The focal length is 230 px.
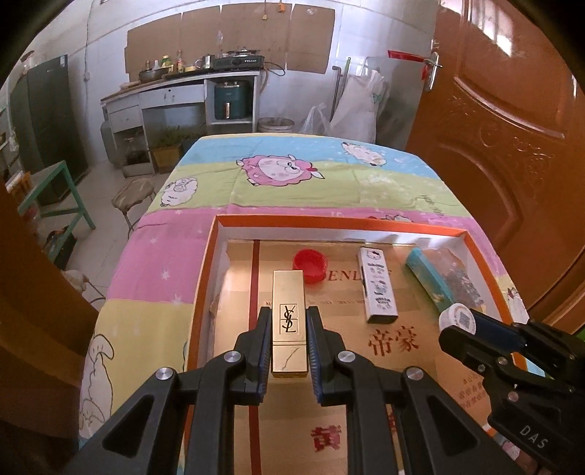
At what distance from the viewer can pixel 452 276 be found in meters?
0.194

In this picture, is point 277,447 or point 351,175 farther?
point 351,175

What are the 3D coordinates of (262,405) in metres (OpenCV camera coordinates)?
(-0.019, 0.100, 0.125)

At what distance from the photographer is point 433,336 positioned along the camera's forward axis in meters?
0.164

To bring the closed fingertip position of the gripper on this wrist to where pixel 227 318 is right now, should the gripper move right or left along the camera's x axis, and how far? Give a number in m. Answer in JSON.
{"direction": "left", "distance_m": 0.048}

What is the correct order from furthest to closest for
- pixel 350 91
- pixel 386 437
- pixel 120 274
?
pixel 350 91 > pixel 120 274 > pixel 386 437

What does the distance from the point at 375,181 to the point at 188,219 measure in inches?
11.16

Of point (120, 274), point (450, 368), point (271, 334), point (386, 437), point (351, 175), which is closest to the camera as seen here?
point (386, 437)

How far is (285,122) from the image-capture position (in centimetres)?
158.9

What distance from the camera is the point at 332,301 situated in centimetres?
18.3

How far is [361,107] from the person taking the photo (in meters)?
1.047

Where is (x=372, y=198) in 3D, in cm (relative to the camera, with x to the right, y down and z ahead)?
(11.7, -8.0, 29.8)

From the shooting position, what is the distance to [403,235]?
0.747 ft

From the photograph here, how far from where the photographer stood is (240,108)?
4.189ft

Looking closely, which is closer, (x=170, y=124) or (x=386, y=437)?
(x=386, y=437)

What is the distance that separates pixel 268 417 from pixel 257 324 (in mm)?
76

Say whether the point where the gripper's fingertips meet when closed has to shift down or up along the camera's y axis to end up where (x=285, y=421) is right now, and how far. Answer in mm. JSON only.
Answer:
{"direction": "down", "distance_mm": 75}

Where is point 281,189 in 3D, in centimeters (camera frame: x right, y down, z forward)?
(-1.2, -8.8, 29.2)

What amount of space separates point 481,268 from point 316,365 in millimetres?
251

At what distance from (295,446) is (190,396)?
3.75 inches

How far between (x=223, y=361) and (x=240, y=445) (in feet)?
0.294

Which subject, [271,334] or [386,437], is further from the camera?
[271,334]

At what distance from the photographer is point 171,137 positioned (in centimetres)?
142.2

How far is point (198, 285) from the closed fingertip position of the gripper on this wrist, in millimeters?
68

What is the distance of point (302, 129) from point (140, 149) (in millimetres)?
1327

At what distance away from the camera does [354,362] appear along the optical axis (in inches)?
2.99

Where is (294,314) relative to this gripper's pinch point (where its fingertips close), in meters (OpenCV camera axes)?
(0.002, -0.004, -0.016)
